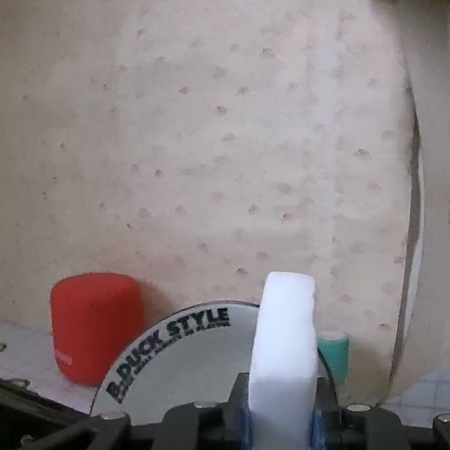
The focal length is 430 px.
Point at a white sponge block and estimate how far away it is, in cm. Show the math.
Position in the image: (282, 365)
Edge pixels: (248, 388), (315, 389)
Span in pixels = √((315 - 248)² + (389 - 388)²) = 67 px
Actual span ≈ 1.8 cm
Distance = focal length · actual span / span in pixels = 430 · 1.8 / 67 = 11.6 cm
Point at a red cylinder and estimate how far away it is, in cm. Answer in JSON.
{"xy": [95, 311], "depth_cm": 29.1}
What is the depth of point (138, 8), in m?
0.281
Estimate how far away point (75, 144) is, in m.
0.328
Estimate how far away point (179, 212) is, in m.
0.318
